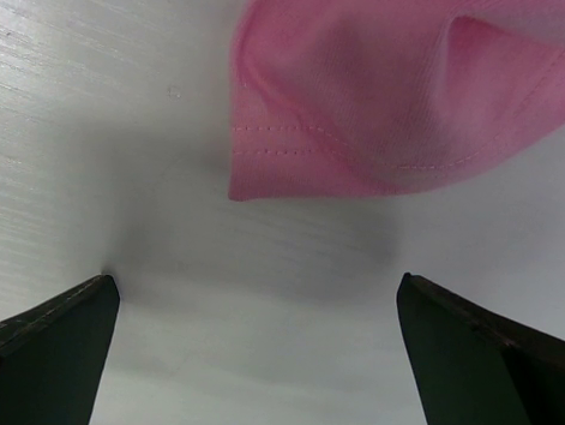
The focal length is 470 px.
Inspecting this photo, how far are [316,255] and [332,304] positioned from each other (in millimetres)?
23

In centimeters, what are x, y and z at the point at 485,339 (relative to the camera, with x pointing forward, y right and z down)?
(9.3, 3.9, 2.4)

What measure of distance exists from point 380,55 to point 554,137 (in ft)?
0.247

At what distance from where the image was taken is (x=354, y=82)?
0.330ft

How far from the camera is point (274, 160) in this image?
0.118m

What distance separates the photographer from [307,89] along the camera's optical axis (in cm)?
10.8

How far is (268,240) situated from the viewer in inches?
5.74

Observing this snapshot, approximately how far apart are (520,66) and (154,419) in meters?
0.178

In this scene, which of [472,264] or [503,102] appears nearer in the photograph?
[503,102]

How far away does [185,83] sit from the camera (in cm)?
11.6

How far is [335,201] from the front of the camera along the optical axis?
0.462ft

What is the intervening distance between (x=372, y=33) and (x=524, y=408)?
0.071 meters

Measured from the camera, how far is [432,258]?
0.159 m

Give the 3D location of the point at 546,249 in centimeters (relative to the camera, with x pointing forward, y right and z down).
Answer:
(16.3, 8.8, 1.2)

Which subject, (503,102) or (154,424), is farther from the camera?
(154,424)

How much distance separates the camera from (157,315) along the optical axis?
0.157 metres

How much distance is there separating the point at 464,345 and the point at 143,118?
0.303 ft

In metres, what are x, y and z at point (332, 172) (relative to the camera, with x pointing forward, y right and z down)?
(0.123, 0.013, -0.010)

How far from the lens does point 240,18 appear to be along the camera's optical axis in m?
0.108

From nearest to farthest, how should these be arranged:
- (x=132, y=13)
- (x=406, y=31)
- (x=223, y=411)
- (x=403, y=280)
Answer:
1. (x=406, y=31)
2. (x=132, y=13)
3. (x=403, y=280)
4. (x=223, y=411)

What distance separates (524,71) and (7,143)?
0.127 metres

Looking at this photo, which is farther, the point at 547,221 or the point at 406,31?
the point at 547,221

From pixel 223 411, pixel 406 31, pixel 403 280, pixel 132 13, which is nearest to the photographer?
pixel 406 31
